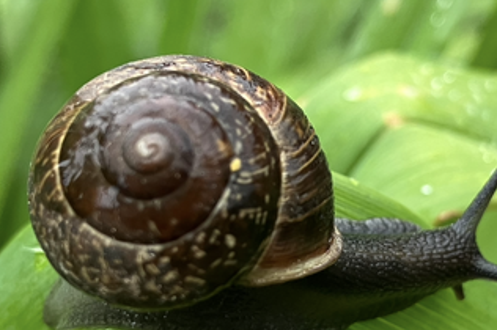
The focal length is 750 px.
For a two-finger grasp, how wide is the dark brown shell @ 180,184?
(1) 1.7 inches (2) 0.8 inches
2
